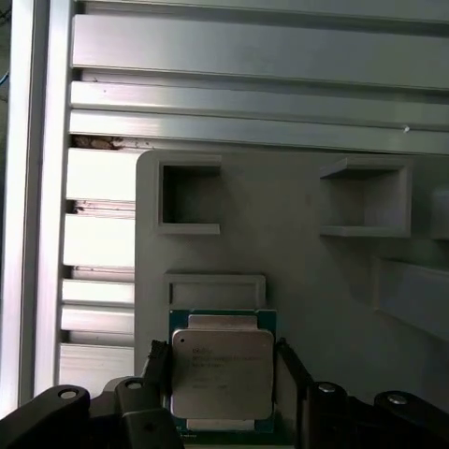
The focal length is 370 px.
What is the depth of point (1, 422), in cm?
8.8
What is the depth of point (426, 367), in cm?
22.2
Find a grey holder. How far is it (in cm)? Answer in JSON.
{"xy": [367, 191], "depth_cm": 21.3}
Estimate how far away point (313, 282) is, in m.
0.219
